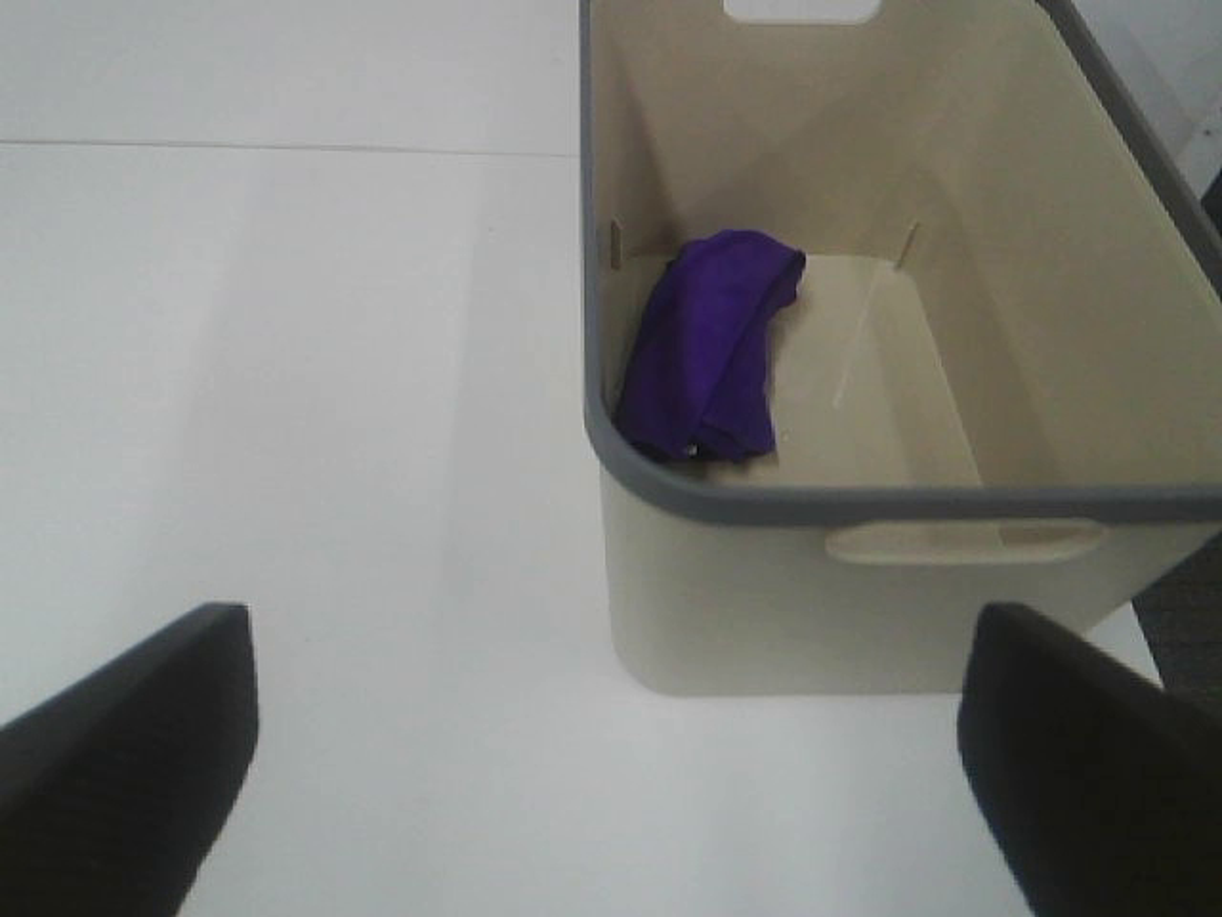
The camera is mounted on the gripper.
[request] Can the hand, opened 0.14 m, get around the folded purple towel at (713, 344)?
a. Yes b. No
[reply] a. Yes
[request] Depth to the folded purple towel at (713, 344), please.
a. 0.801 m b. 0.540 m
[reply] b. 0.540 m
